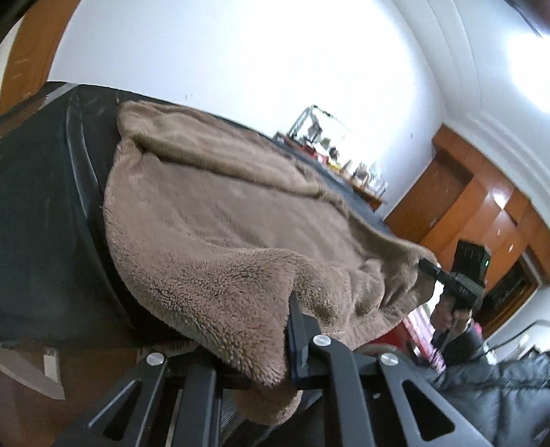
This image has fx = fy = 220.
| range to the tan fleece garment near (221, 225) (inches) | 10 |
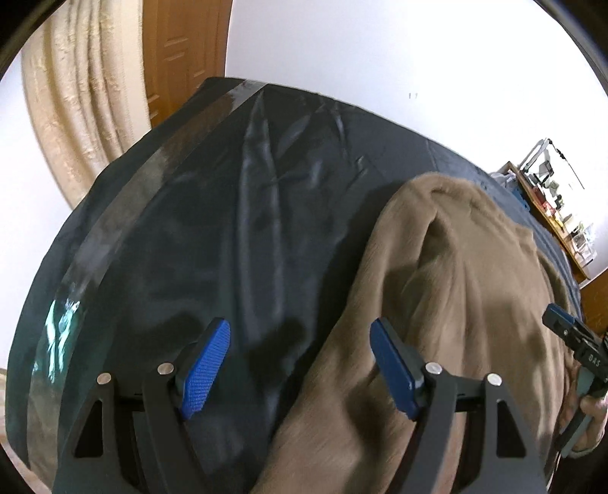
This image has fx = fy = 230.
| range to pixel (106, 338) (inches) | 5 |
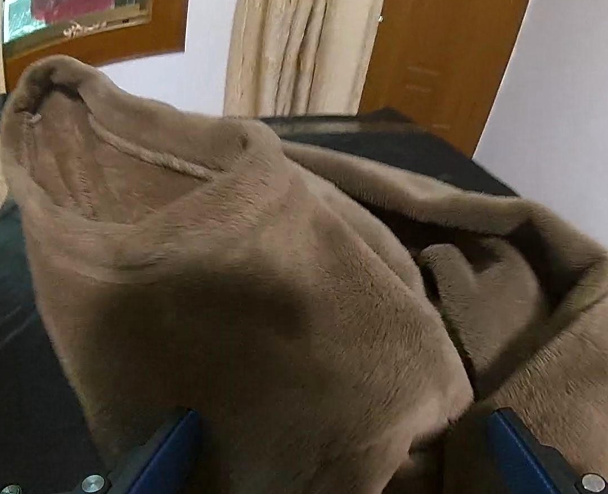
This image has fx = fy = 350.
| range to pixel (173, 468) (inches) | 3 |
